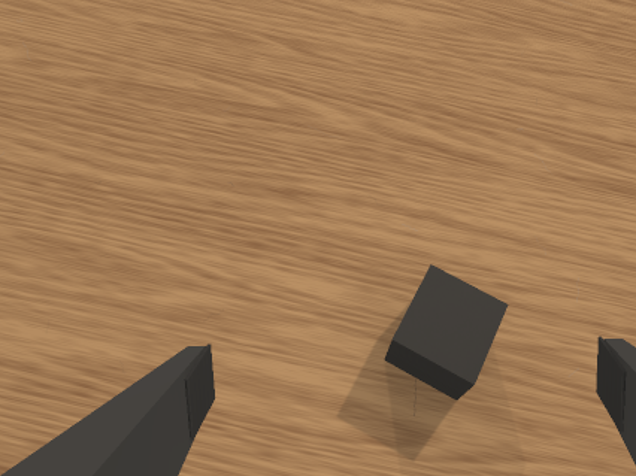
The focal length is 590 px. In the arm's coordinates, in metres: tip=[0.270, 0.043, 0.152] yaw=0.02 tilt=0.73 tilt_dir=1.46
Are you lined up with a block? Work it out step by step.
Block: at (447, 333)
Where the gripper would land if it went straight down: (377, 418)
Error right in the picture: about 0.021 m
Error up in the picture: about 0.023 m
Picture right, in the arm's axes = (cos(yaw), sin(yaw)) = (cos(0.02), sin(0.02)) = (1.000, 0.020)
Picture up, in the arm's axes = (-sin(yaw), cos(yaw)) = (-0.020, 1.000)
Move = error right * picture right + error up * picture up = 0.021 * (1.000, 0.020) + 0.023 * (-0.020, 1.000) = (0.021, 0.023) m
Goal = tip + move = (0.270, 0.043) + (0.021, 0.023) = (0.291, 0.066) m
Length of the move = sqrt(0.021^2 + 0.023^2) = 0.031 m
Lined up (within 0.02 m)? 0.031 >= 0.02, so no
